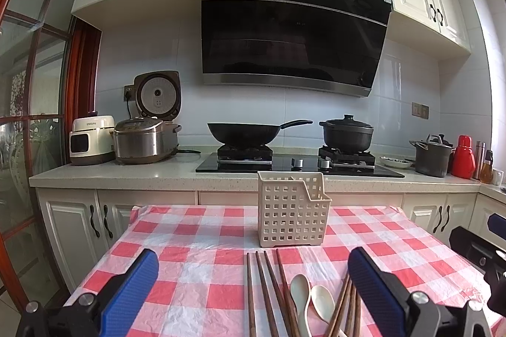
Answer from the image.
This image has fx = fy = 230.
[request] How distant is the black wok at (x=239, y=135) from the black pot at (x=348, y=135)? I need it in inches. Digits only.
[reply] 17.6
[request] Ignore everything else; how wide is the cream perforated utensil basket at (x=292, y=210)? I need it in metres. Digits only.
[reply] 0.148
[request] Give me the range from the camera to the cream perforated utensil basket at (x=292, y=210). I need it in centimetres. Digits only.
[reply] 45.5
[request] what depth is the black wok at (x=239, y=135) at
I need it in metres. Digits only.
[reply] 0.856
